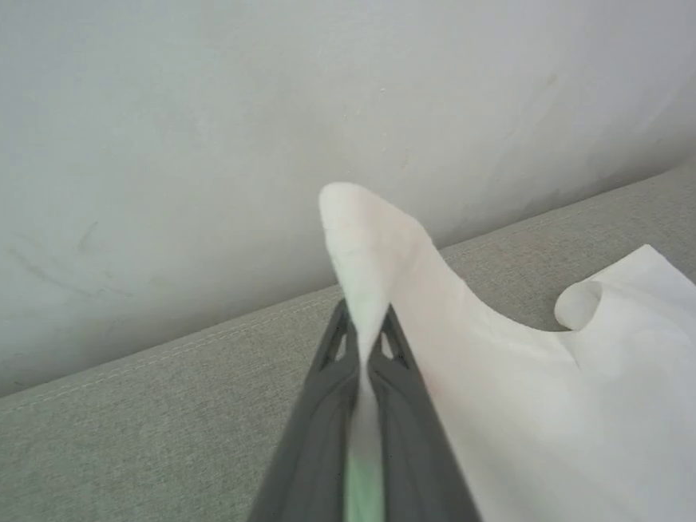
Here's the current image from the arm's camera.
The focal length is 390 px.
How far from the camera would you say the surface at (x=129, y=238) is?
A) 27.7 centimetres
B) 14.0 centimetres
A
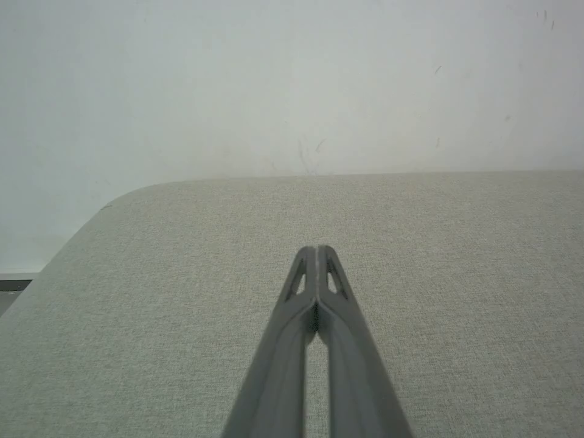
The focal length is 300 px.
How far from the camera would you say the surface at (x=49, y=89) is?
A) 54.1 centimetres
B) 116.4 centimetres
A
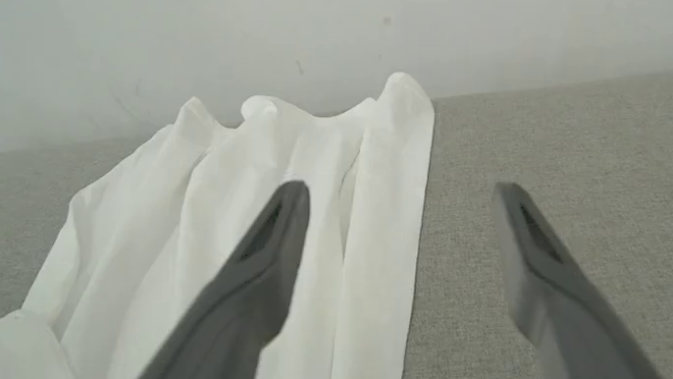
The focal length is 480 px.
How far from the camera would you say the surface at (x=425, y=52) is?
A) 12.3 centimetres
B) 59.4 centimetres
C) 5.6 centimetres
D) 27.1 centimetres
B
